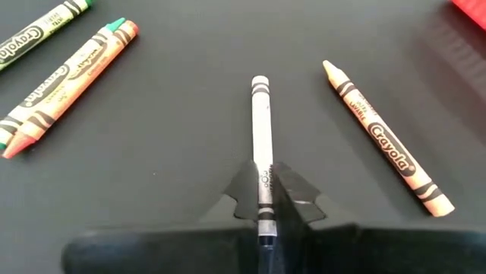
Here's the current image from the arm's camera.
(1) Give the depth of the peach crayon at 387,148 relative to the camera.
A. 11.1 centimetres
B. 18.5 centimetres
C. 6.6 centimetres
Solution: A
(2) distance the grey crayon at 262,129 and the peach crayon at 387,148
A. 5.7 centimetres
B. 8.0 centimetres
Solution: A
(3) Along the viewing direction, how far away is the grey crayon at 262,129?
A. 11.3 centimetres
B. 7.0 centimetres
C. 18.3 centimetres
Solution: A
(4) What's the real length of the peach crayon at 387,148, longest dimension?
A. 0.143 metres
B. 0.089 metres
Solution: B
